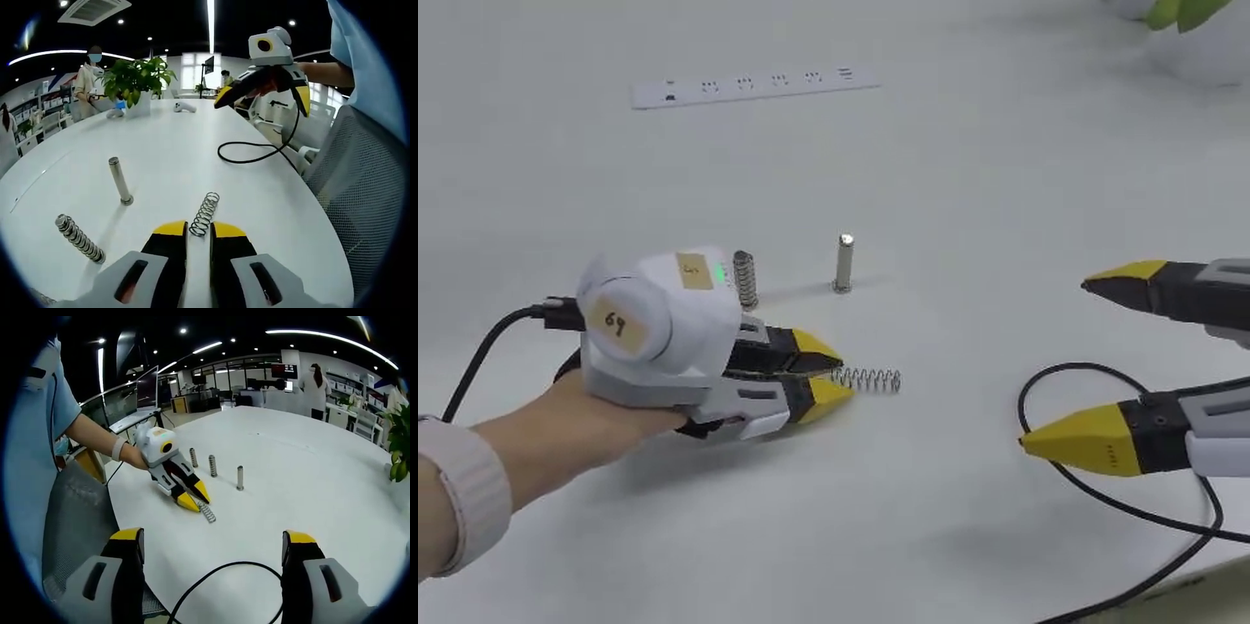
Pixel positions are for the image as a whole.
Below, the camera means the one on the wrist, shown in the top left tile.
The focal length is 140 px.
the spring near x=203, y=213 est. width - 0.017m
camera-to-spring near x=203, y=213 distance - 0.130m
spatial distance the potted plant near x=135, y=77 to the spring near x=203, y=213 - 0.618m
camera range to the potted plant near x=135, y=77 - 0.469m
